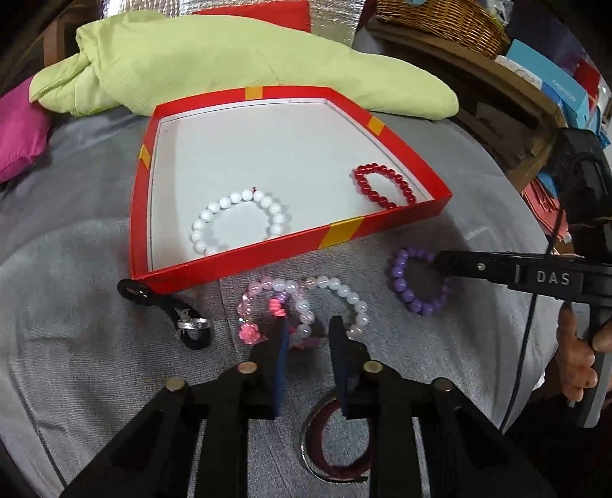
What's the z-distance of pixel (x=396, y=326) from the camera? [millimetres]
I'd say 143 mm.
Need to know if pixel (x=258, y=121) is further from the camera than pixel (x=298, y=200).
yes
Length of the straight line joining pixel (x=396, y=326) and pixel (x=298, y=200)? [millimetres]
Roughly 119 mm.
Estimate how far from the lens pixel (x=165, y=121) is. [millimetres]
Approximately 234 mm.
